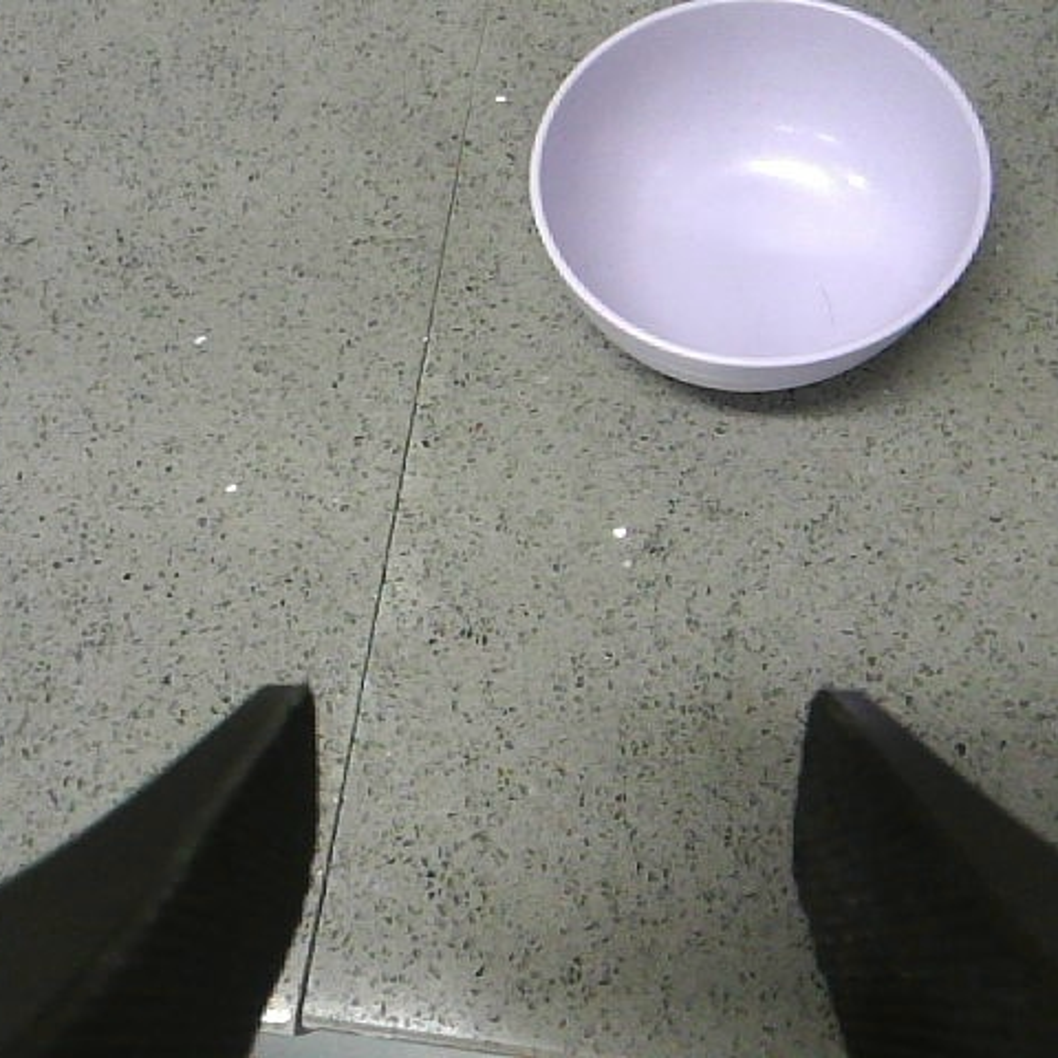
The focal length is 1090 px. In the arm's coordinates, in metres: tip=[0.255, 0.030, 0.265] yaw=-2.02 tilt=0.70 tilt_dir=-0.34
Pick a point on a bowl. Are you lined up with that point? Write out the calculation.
Bowl: at (765, 170)
Where the gripper would land if it went straight down: (619, 830)
Error right in the image: about 0.051 m
Error up in the image: about 0.217 m
Image right, in the arm's axes = (cos(yaw), sin(yaw)) = (cos(-2.02), sin(-2.02)) = (-0.434, -0.901)
Image up, in the arm's axes = (-sin(yaw), cos(yaw)) = (0.901, -0.434)
Move = error right * image right + error up * image up = 0.051 * (-0.434, -0.901) + 0.217 * (0.901, -0.434) = (0.173, -0.140) m
Goal = tip + move = (0.255, 0.030) + (0.173, -0.140) = (0.428, -0.110) m
Length of the move = sqrt(0.173^2 + (-0.140)^2) = 0.223 m
Lined up (within 0.02 m)? 0.223 >= 0.02, so no
